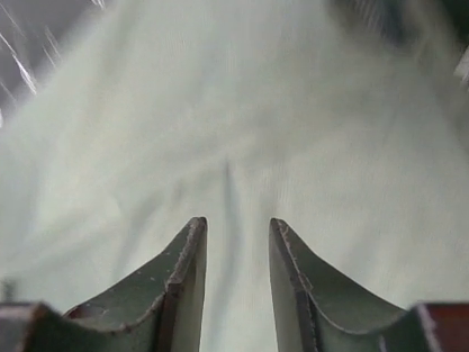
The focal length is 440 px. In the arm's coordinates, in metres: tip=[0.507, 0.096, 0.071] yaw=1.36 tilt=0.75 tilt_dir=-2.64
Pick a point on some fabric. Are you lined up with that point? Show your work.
Fabric: pixel (216, 98)
Where the gripper would land if it went straight down: (307, 177)
Gap right in the picture ≈ -0.047 m
Gap up in the picture ≈ 0.032 m
Picture right, in the arm's axes = (cos(yaw), sin(yaw)) = (cos(1.36), sin(1.36)) = (0.209, 0.978)
Picture up, in the arm's axes = (-sin(yaw), cos(yaw)) = (-0.978, 0.209)
Move = gap right · picture right + gap up · picture up = -0.047 · (0.209, 0.978) + 0.032 · (-0.978, 0.209) = (-0.041, -0.039) m
Goal = tip + move = (0.507, 0.096) + (-0.041, -0.039) = (0.466, 0.057) m
Length of the move = √((-0.041)² + (-0.039)²) = 0.057 m
Lined up (within 0.02 m)? 0.057 ≥ 0.02, so no
